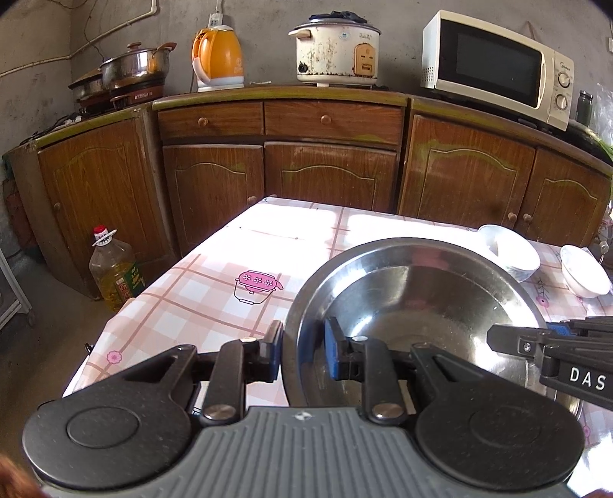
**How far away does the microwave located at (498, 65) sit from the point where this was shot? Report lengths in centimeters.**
About 50.3 centimeters.

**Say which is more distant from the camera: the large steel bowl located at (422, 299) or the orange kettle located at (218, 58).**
The orange kettle is farther.

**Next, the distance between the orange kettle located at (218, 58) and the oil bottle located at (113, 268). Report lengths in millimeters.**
About 757 millimeters.

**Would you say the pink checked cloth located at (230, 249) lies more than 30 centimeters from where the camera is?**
Yes.

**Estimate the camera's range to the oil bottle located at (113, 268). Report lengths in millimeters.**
About 768 millimeters.

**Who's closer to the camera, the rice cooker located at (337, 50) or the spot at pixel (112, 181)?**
The nearer one is the rice cooker located at (337, 50).

